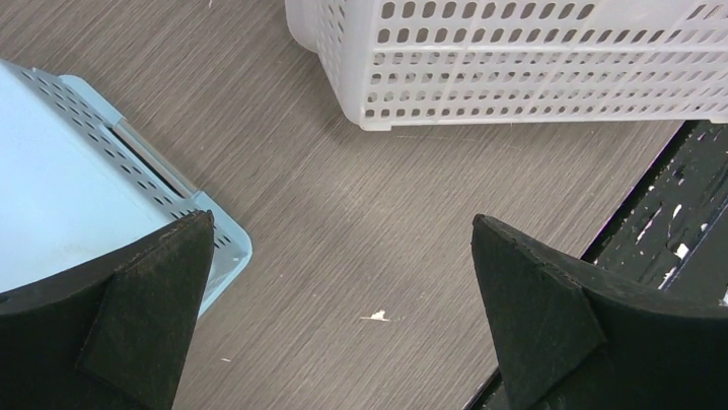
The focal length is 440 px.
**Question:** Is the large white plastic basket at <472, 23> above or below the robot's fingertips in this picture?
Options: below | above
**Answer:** above

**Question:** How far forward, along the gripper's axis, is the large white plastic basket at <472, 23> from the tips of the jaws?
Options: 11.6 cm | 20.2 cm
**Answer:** 11.6 cm

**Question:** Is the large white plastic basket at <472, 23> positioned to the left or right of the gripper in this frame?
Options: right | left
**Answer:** right

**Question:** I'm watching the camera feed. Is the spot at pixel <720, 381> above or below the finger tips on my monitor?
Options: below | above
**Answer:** below

